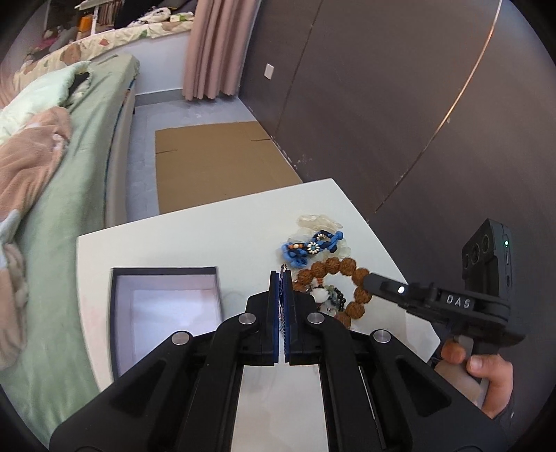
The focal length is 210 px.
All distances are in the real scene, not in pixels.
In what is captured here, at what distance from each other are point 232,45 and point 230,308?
1587 millimetres

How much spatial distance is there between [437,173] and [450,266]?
28.5cm

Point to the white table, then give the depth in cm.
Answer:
(208,243), 25.8 cm

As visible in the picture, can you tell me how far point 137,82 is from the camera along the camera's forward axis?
1030mm

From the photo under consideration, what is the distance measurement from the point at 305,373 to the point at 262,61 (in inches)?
60.18

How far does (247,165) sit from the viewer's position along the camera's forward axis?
3.396 feet

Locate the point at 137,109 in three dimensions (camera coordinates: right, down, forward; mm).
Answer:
(-1037, -834, 1147)

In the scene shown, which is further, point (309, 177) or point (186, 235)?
point (309, 177)

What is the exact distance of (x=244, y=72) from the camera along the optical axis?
1.339 metres

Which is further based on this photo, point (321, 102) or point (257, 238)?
point (321, 102)

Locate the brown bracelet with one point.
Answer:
(333, 268)

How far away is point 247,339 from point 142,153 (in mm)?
1174

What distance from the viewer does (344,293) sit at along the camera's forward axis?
0.862 feet

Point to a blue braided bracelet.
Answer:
(309, 247)

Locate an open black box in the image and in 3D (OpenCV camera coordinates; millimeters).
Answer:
(166, 306), at (-121, 90, 196)

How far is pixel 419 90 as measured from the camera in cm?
44.1

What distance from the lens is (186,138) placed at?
3.470ft

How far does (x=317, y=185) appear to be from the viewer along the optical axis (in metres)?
0.374

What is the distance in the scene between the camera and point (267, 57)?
1042 mm

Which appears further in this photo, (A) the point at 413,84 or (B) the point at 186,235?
(A) the point at 413,84

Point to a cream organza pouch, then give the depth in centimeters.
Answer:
[319, 221], 29.0 centimeters

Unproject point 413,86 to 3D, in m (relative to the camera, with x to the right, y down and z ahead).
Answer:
(0.412, -0.419, 0.452)
